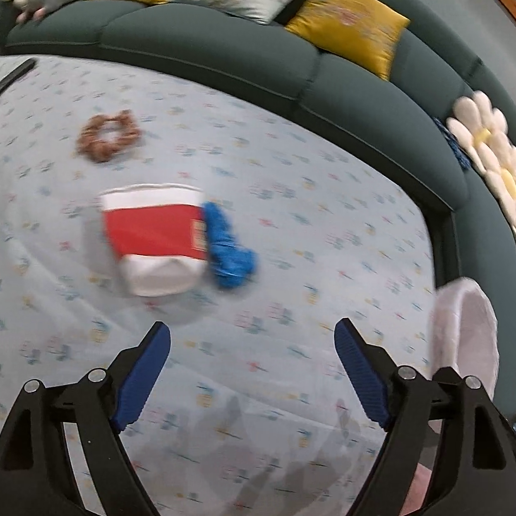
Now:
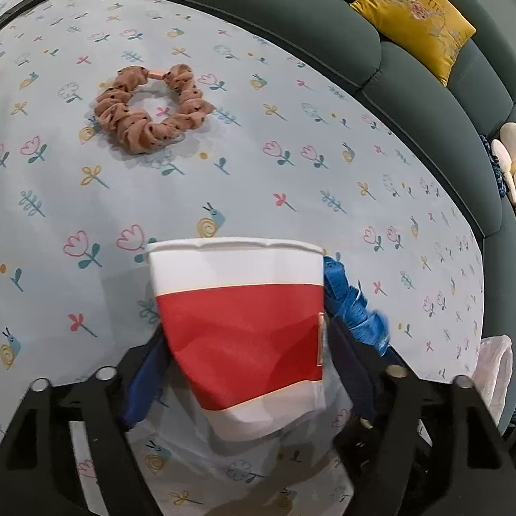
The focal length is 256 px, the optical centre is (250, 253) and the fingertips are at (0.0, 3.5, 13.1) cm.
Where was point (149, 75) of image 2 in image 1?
[106, 119]
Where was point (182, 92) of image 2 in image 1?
[125, 126]
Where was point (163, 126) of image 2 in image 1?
[112, 145]
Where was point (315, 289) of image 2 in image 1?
[189, 210]
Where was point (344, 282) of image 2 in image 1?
[215, 216]
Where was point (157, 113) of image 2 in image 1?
[112, 139]
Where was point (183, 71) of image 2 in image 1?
[124, 113]
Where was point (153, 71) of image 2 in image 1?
[108, 117]
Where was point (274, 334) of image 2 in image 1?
[164, 230]
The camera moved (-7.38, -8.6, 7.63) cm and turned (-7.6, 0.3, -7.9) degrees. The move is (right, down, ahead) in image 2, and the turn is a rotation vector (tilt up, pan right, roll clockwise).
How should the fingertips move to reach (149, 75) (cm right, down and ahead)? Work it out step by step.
Match in image 1: (106, 119)
Lens distortion: too large to triangulate
Depth ≈ 12.7 cm
Right of the camera ≈ -6.6 cm
Down from the camera ≈ -11.6 cm
Offset = (right, down, depth) - fingertips = (-6.6, -11.6, 12.7) - (0.0, 3.5, 13.1) = (-6.6, -15.1, -0.4) cm
Is that point where the fingertips would close? no
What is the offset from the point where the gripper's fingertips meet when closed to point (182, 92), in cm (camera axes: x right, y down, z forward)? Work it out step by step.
Match in image 1: (125, 126)
Lens distortion: too large to triangulate
Depth ≈ 13.5 cm
Right of the camera ≈ -4.3 cm
Down from the camera ≈ -10.3 cm
Offset = (right, down, depth) - fingertips = (-4.3, -10.3, 13.5) - (0.0, 3.5, 13.1) = (-4.3, -13.8, 0.4) cm
Is that point where the fingertips would close? no
